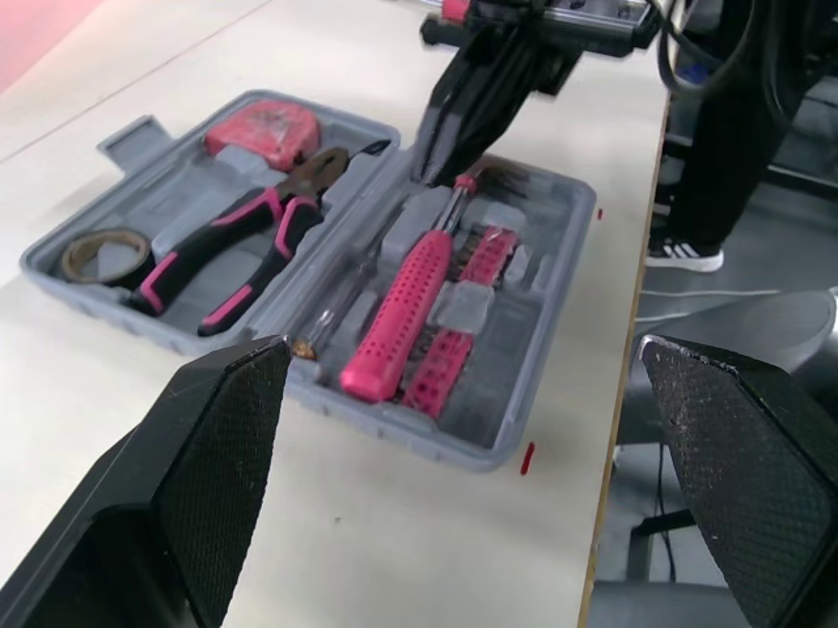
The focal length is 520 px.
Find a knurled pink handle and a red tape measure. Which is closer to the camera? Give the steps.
Knurled pink handle: pixel (401, 309), depth ≈ 23.6 cm
Red tape measure: pixel (269, 127), depth ≈ 32.4 cm
Compare the depths: 23.6 < 32.4
Closer to the camera: knurled pink handle
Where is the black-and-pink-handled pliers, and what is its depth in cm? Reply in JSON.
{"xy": [273, 263], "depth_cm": 26.0}
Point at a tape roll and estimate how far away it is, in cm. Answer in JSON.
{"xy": [105, 250], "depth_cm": 26.1}
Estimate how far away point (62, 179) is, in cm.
30.1
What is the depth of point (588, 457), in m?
0.221
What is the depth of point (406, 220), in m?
0.287
